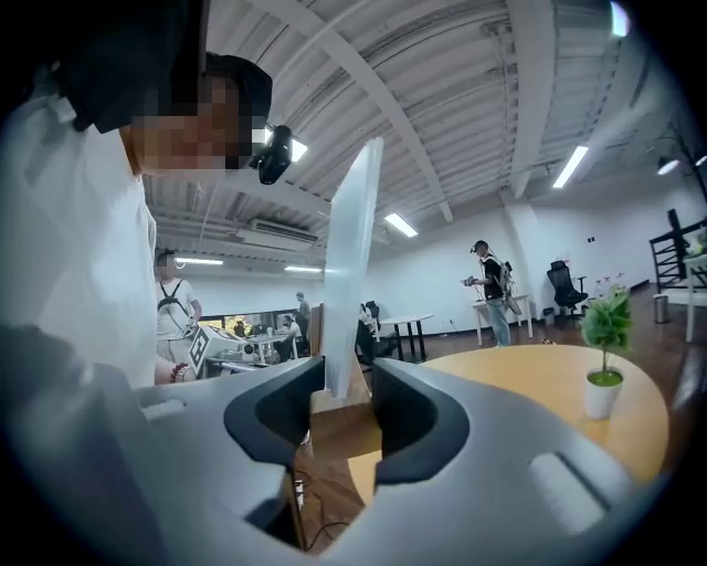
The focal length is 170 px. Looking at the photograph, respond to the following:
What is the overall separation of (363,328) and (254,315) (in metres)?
4.336

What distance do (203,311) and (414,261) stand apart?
6.110 meters

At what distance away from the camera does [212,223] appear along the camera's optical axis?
8.221 ft

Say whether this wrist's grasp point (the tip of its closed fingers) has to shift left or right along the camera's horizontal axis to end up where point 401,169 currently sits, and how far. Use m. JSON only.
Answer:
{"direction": "right", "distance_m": 0.816}

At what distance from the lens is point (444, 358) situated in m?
0.848

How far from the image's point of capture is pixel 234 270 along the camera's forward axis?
4.243 m

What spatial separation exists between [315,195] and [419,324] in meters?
2.934

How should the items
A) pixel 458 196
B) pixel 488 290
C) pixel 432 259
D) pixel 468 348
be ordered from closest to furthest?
pixel 488 290 → pixel 468 348 → pixel 458 196 → pixel 432 259

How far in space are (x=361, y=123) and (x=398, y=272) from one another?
3746 mm

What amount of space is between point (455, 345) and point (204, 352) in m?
3.787

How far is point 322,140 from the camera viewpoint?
1666 millimetres

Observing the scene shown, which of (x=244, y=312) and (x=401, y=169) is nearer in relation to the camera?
(x=401, y=169)

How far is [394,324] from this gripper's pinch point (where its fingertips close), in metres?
2.979

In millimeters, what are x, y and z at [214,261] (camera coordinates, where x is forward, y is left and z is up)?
(3201, 3120, 356)

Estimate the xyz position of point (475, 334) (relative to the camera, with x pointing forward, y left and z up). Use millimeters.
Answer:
(3156, -2832, -1304)

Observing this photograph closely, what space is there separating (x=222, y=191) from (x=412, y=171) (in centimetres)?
305.1

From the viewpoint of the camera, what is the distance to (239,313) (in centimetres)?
456.6

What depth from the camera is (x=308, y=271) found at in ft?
18.009

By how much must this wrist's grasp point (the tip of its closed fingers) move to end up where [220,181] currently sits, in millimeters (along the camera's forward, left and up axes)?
(1401, 1530, 1175)

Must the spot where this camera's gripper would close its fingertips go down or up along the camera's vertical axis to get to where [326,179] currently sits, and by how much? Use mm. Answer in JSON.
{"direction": "up", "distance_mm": 1561}

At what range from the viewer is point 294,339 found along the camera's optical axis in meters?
3.416

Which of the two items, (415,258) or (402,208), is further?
(415,258)

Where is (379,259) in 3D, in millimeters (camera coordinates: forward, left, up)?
(5040, -879, 545)

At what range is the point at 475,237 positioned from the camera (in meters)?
3.371

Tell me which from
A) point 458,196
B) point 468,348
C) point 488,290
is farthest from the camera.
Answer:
point 458,196

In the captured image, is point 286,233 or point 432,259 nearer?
point 286,233

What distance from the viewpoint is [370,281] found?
519.4cm
